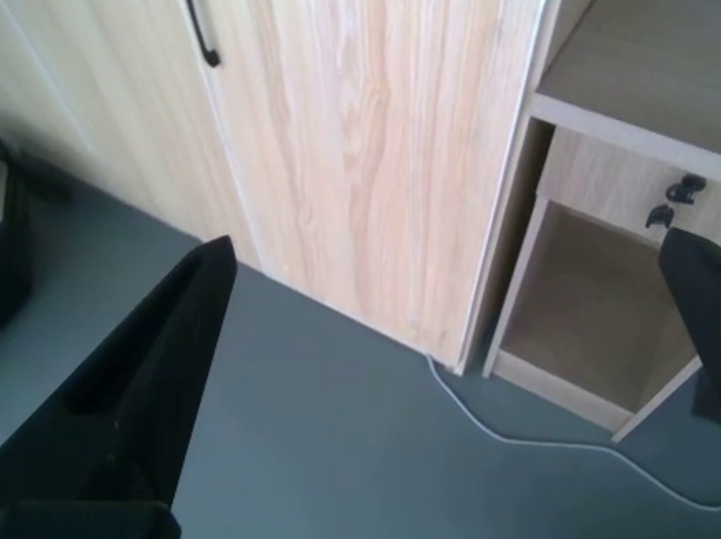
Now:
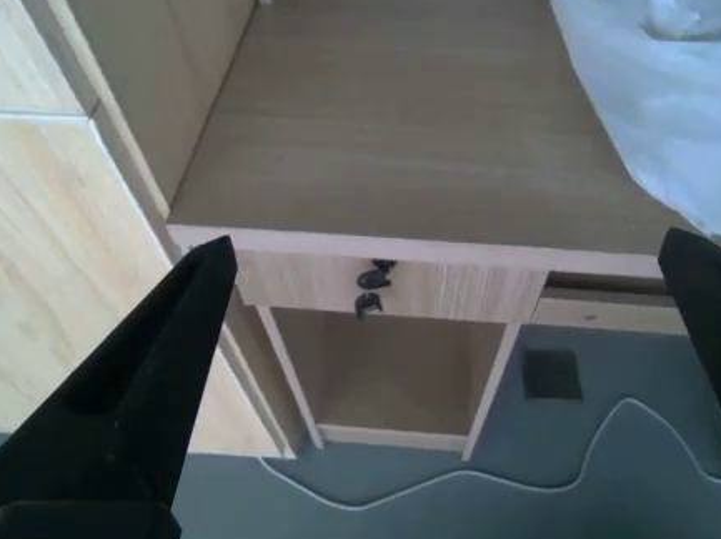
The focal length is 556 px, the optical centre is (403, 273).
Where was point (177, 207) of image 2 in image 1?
[544, 84]
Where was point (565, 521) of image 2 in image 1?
[697, 536]
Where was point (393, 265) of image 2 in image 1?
[703, 186]
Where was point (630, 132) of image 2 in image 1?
out of view
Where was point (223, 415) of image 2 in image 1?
[443, 301]
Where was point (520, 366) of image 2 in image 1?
[693, 383]
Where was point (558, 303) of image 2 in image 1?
out of view
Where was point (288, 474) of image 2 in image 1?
[450, 386]
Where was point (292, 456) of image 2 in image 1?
[459, 372]
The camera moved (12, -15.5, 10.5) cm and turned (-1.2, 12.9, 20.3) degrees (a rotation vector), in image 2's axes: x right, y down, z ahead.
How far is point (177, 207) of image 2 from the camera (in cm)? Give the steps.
Match in image 1: (544, 84)
Lens distortion: small
Corrected for the turn = (544, 84) rotated by (1.2, -12.9, -20.3) degrees = (344, 59)
Disparity in x = 344 - 177 = 167 px
Pixels from centre = 344 - 403 = -59 px
Depth = (focal length * move right - pixels from centre * move ahead) / disparity = (556 * 12 - (-59) * 10.5) / 167 = (6672 - (-619.5)) / 167 = 7291.5 / 167 = 43.7 cm
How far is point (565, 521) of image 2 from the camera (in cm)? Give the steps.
Match in image 1: (697, 536)
Lens distortion: small
Corrected for the turn = (697, 536) rotated by (1.2, -12.9, -20.3) degrees = (613, 412)
Disparity in y = 412 - 521 = -109 px
Pixels from centre = 412 - 273 = 139 px
Depth = (focal length * move down - pixels from centre * move ahead) / disparity = (556 * (-15.5) - 139 * 10.5) / (-109) = (-8618 - 1459.5) / (-109) = -10077.5 / (-109) = 92.5 cm
